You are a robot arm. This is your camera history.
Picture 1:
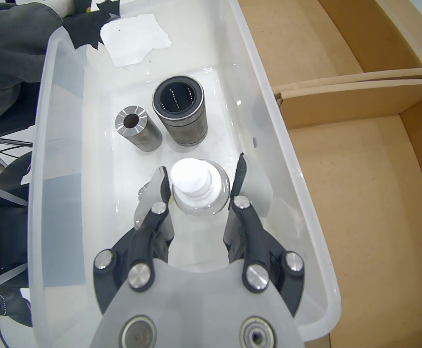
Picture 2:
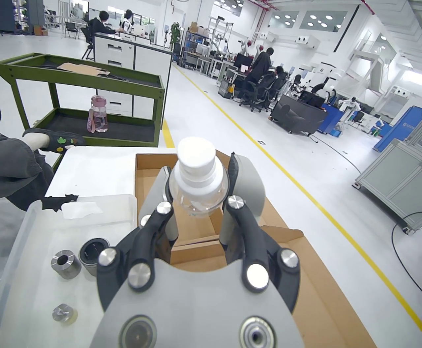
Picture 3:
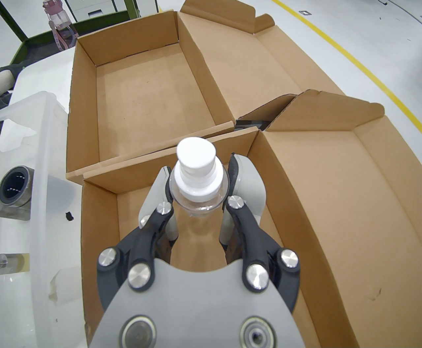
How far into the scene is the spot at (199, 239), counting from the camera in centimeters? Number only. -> 20.4
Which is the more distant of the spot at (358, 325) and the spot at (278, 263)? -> spot at (358, 325)
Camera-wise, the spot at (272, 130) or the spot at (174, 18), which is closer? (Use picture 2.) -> spot at (272, 130)
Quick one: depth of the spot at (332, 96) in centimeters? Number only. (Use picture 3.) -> 17.5
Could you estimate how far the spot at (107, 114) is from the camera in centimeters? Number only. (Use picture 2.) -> 108.5
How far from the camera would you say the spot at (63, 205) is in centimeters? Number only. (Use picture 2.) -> 31.6
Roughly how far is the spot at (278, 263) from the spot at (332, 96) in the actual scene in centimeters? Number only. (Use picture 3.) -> 20.3
